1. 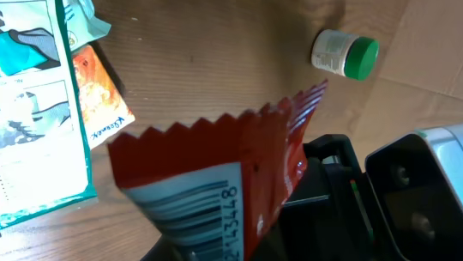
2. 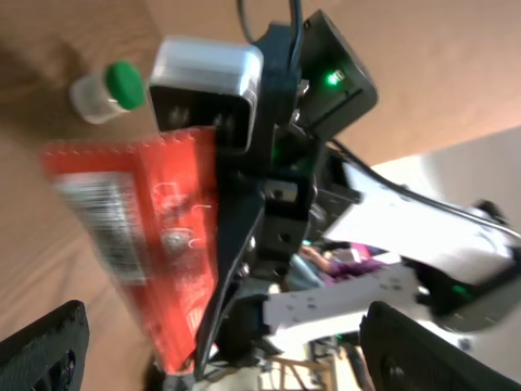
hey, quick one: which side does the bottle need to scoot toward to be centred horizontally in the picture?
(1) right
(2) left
(1)

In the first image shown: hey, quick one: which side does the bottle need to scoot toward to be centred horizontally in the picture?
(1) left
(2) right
(1)

